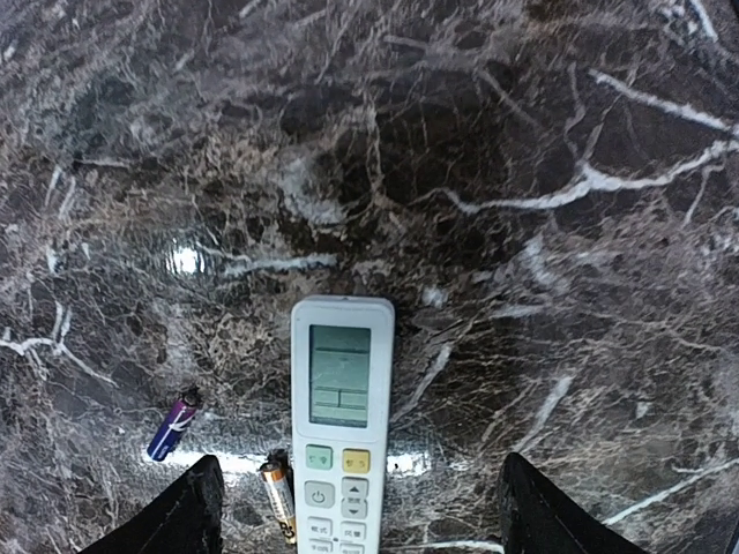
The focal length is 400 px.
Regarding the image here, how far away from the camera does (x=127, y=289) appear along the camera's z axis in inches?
6.50

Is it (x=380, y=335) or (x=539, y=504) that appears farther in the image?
(x=380, y=335)

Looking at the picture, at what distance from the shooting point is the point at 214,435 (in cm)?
16.6

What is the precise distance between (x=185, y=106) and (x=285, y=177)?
0.061 meters

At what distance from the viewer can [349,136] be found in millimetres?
146

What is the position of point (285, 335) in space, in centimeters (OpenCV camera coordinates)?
(-2.9, 2.3, 15.6)

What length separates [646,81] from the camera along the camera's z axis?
12.7 cm

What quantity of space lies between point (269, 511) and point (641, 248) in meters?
0.206

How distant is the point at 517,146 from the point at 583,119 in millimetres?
33

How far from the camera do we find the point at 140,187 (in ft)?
0.525

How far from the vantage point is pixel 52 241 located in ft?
0.559

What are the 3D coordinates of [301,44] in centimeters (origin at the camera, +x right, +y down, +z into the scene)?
(-2.4, -9.8, 14.5)

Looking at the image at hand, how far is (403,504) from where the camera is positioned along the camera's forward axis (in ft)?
0.514

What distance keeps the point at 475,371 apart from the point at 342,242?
7.2 centimetres

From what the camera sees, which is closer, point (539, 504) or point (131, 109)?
point (539, 504)

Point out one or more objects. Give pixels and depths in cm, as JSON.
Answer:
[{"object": "remote control", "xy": [341, 428], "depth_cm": 13.7}, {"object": "purple battery", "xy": [174, 424], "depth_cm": 15.7}, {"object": "gold-and-black battery", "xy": [278, 500], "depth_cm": 15.6}]

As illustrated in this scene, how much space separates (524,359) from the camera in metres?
0.145
